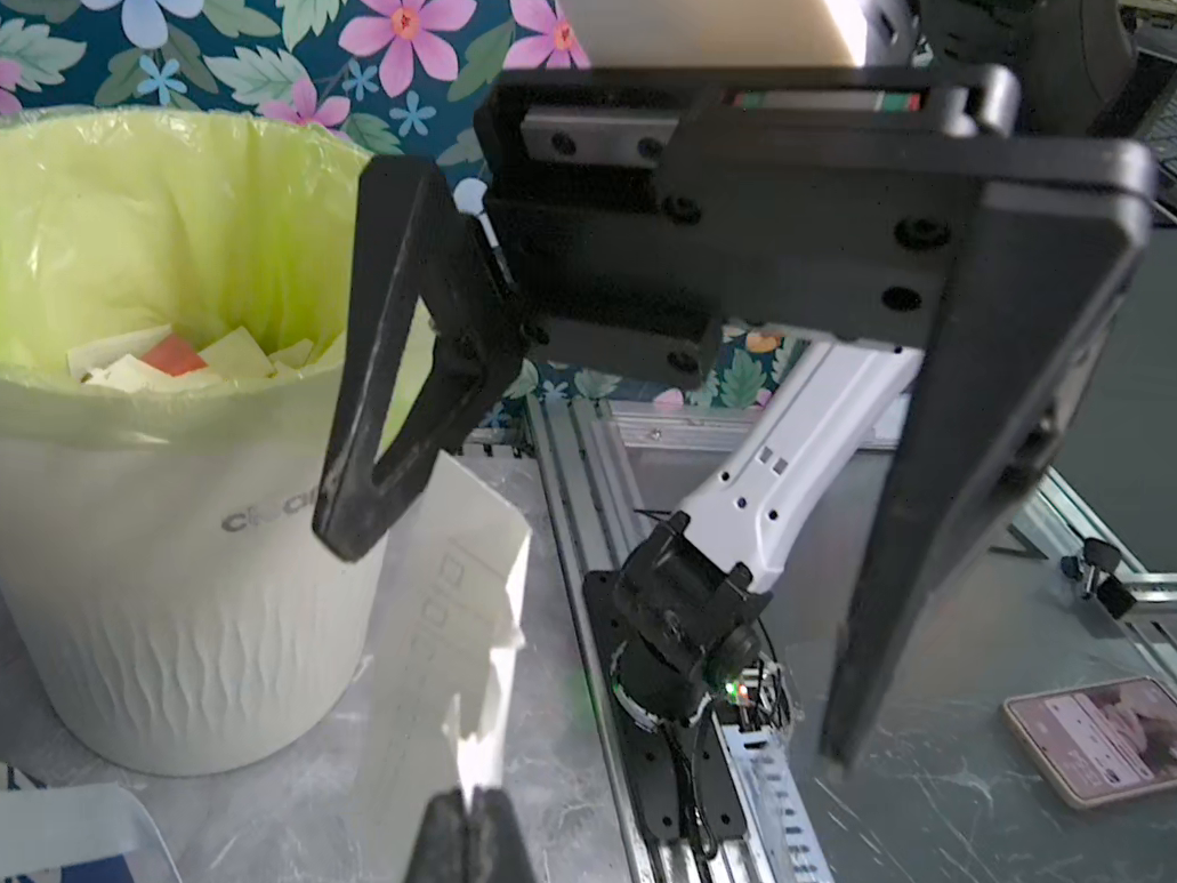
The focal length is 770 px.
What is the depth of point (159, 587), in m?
0.351
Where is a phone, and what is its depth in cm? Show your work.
Pixel: (1117, 741)
Endpoints: (1108, 682), (1128, 799)
Size in pixels = sqrt((1128 - 1108)^2 + (799 - 682)^2) = 119 px
Real size ≈ 9.5 cm
Distance from the camera = focal length * real size / size in pixels = 770 * 9.5 / 119 = 61.5 cm
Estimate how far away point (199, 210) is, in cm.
49.3
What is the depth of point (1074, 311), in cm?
10.1
